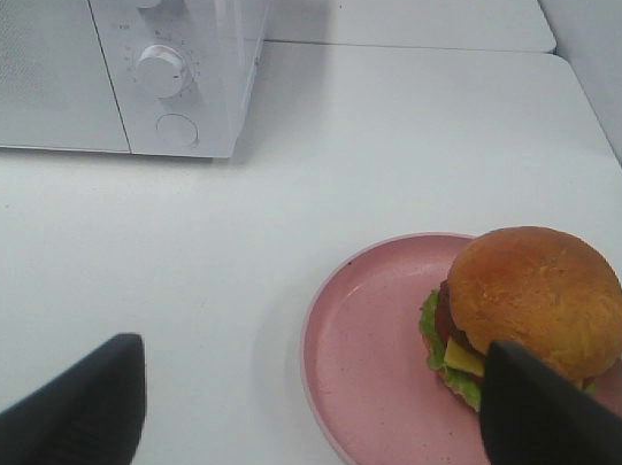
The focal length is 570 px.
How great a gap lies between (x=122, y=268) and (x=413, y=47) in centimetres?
41.2

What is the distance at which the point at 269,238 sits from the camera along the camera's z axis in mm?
459

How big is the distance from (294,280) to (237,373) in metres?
0.084

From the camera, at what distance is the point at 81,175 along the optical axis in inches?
19.97

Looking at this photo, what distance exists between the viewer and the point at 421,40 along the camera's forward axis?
2.182 ft

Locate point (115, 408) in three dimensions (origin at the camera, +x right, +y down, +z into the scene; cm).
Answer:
(-3.4, 3.0, 10.1)

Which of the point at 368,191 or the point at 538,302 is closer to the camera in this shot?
the point at 538,302

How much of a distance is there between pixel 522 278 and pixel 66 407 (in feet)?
0.899

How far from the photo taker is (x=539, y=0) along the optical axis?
2.385 feet

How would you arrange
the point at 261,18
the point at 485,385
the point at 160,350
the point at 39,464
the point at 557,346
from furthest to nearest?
the point at 261,18, the point at 160,350, the point at 557,346, the point at 485,385, the point at 39,464

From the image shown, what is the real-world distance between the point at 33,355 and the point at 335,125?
0.325m

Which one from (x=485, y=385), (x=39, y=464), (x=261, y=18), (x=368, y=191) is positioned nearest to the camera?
(x=39, y=464)

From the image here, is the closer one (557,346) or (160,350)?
(557,346)

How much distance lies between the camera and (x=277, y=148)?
21.02 inches

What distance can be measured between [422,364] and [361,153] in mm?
223

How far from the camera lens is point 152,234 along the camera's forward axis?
1.515ft

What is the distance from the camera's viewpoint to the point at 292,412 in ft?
1.185

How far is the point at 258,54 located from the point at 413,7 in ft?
0.769

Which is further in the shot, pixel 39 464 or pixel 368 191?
pixel 368 191

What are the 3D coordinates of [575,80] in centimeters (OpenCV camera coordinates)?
(28.0, -16.1, 61.0)

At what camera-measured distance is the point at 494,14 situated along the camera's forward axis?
2.314ft

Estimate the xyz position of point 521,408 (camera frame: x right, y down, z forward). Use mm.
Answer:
(38, 31, 103)

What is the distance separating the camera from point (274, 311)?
41.2 centimetres
